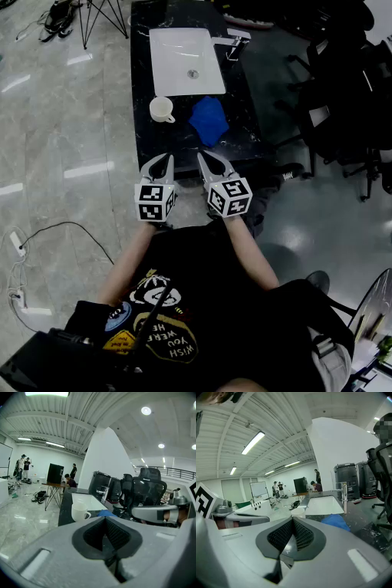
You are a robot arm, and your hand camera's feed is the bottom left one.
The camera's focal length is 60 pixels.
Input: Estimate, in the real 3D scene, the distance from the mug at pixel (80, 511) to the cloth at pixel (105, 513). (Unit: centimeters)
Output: ~18.8 centimeters
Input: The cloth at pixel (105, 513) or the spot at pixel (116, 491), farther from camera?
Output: the spot at pixel (116, 491)
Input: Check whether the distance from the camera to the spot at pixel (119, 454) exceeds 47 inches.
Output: yes
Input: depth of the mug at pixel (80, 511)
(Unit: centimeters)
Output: ~25.1 centimeters
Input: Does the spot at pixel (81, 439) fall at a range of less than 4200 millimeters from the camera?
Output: yes
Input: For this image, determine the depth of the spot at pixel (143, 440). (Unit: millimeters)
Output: ~2084 millimeters
